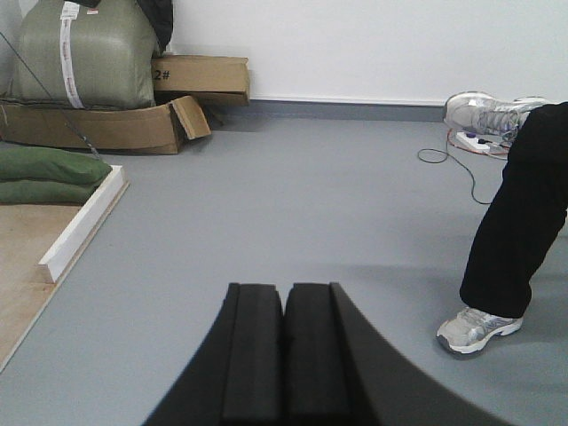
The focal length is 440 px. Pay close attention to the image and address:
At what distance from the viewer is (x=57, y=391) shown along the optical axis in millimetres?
1084

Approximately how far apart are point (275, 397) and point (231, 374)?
1.0 centimetres

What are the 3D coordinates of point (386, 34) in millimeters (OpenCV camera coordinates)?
(551, -887, 2363)

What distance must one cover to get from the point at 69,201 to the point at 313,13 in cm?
152.3

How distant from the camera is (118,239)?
1609 millimetres

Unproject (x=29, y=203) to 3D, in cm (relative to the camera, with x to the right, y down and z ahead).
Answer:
(-100.2, 1.5, 175.5)

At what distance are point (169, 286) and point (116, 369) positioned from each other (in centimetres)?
31.7

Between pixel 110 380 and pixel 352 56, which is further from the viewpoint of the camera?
pixel 352 56

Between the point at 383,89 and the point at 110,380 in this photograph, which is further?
the point at 383,89

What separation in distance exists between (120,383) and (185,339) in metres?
0.19

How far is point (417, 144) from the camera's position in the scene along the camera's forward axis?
7.731 feet

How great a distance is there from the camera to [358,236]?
164.5 centimetres

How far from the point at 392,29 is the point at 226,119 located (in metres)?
1.04

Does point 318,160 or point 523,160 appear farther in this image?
point 318,160

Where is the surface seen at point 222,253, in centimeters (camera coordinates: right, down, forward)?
(-21.4, 18.8, 154.5)

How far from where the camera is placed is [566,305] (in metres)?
1.36

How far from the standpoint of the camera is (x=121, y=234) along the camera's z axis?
5.348 ft

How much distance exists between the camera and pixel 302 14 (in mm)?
2335

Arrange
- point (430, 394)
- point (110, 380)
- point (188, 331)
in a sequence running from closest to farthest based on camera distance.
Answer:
point (430, 394), point (110, 380), point (188, 331)

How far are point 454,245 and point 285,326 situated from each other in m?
1.63

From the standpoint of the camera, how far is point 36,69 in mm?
1960

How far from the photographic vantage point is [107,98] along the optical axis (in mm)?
1996

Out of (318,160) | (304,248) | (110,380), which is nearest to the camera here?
(110,380)
